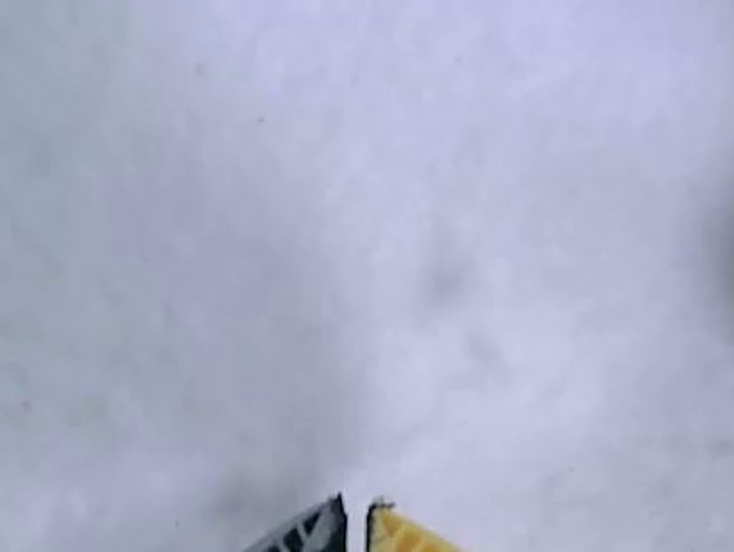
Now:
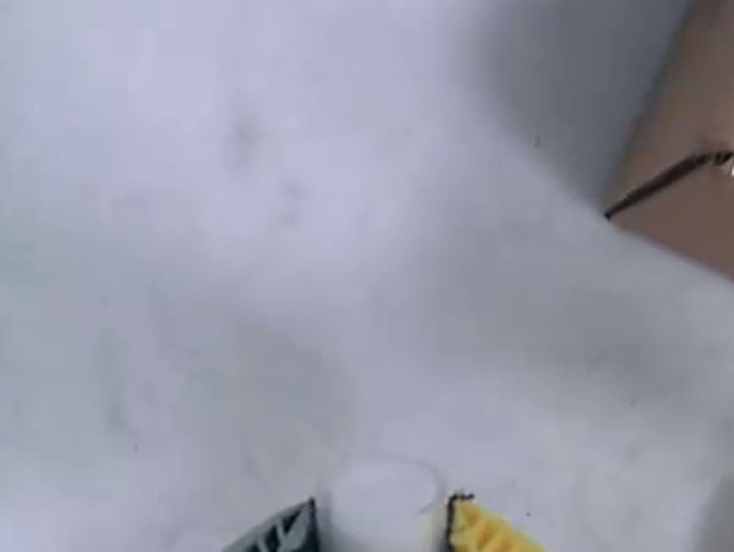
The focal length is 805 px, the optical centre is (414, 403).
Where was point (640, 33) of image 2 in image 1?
out of view
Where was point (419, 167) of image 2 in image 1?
[630, 353]
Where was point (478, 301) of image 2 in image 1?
[659, 512]
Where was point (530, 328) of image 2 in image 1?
[707, 551]
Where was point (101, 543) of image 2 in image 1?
out of view
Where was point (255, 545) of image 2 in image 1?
on the gripper
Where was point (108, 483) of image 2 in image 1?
out of view
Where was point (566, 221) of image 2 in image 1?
out of view
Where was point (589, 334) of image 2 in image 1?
out of view
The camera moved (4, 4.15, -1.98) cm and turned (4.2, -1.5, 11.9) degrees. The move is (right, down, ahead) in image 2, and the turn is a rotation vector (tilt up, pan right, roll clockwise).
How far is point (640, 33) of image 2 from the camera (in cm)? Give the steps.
In image 1: out of view, so can't triangulate
Depth by eye ≈ 16.7 cm
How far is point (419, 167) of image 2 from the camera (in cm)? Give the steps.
In image 1: (630, 353)
Lens distortion: small
With the camera's turn undone = (630, 353) rotated by (-4.2, 1.5, -11.9) degrees = (643, 366)
Shift in x = 643 − 419 = 224 px
Pixels from centre = 643 − 414 = 229 px
Depth = (focal length × move right − pixels from centre × move ahead) / shift = (805 × 4 − 229 × (-1.98)) / 224 = (3220 − (-453.42)) / 224 = 3673.42 / 224 = 16.4 cm
